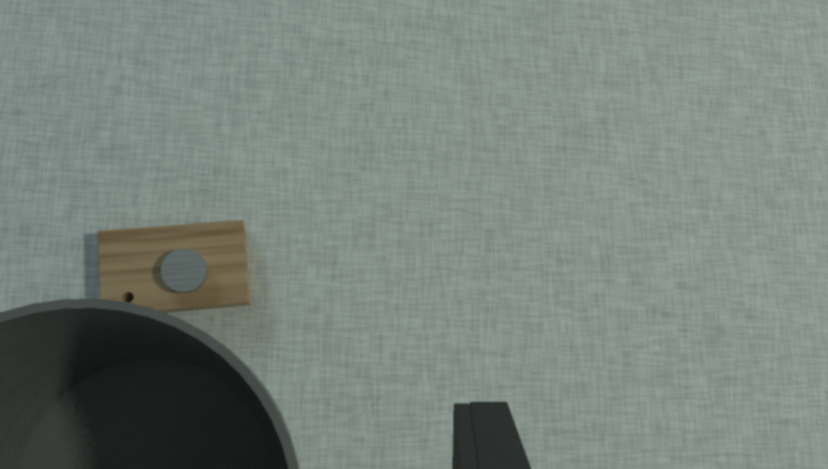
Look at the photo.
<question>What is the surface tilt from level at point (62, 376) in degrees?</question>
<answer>Approx. 78 degrees</answer>
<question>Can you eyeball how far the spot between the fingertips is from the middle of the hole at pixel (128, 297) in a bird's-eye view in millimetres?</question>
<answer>Approx. 83 millimetres</answer>
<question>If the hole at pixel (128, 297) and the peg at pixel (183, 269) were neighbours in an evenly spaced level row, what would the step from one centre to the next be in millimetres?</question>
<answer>Approx. 29 millimetres</answer>
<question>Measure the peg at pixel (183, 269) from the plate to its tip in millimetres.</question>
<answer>Approx. 7 millimetres</answer>
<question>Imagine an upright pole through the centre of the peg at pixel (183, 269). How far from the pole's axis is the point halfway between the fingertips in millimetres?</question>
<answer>Approx. 75 millimetres</answer>
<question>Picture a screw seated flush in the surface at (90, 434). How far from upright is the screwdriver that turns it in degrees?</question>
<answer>Approx. 0 degrees</answer>
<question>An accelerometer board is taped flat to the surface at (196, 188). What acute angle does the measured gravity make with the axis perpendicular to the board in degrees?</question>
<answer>Approx. 0 degrees</answer>
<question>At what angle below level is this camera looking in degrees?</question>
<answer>Approx. 75 degrees</answer>
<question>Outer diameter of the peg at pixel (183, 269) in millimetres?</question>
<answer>Approx. 21 millimetres</answer>
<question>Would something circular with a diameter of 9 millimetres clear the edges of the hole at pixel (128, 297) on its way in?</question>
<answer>No</answer>
